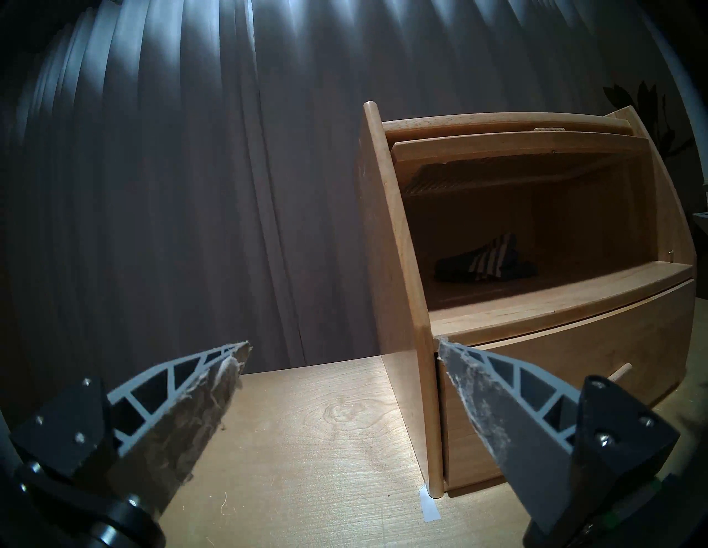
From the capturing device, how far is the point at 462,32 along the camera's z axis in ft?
3.603

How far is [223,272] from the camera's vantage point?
1022 millimetres

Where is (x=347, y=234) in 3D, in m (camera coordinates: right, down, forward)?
(-0.010, -0.150, 1.049)

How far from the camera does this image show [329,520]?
8.77 inches

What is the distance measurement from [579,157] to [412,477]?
44.1 cm

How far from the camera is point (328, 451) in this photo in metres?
0.327

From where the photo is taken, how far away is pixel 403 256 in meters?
0.222

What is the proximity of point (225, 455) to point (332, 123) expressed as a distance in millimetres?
1129

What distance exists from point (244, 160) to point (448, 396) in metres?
1.105

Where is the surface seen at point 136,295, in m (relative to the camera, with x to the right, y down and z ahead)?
(-0.886, 0.096, 1.012)

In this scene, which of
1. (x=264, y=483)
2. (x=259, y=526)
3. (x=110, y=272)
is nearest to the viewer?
(x=259, y=526)

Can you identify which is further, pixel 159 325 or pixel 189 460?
pixel 159 325

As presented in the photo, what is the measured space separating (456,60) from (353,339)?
133.3 centimetres

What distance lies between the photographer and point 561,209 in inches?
19.13

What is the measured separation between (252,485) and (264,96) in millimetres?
1271

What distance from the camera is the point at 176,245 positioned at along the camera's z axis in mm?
1014

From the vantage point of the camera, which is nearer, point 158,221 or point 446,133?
point 446,133

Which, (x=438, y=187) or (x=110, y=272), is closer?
(x=438, y=187)

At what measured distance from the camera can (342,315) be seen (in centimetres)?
104.8

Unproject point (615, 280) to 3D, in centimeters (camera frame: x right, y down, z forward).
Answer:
(29.9, 0.9, 25.4)

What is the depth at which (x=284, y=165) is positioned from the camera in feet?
3.419

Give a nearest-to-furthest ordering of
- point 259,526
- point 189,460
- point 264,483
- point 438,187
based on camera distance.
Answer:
point 189,460, point 259,526, point 264,483, point 438,187

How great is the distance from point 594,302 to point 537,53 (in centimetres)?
166.8
